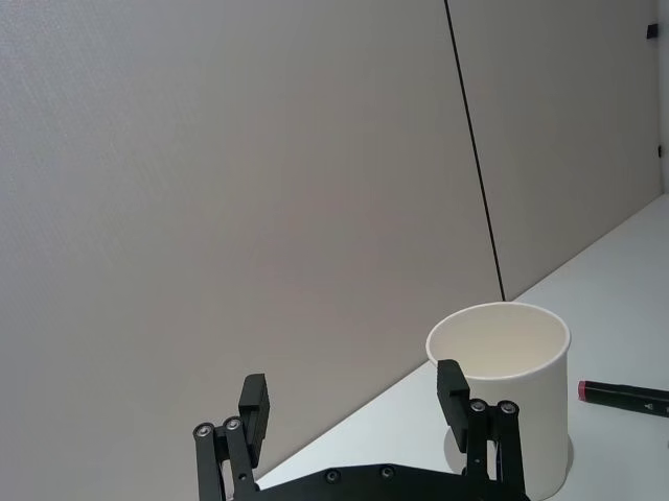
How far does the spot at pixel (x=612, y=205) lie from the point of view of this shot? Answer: ~23.9 in.
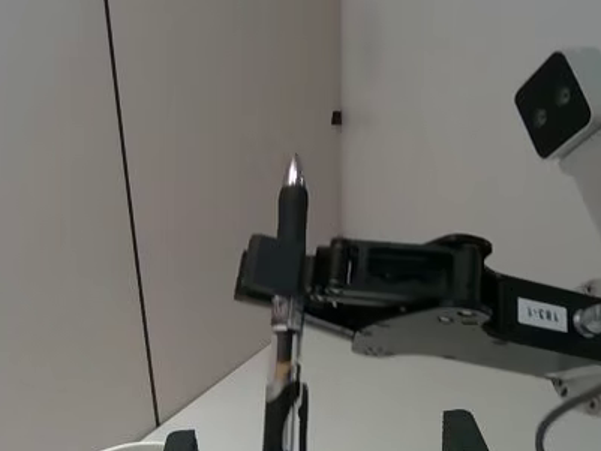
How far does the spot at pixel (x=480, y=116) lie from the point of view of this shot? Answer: ~29.0 in.
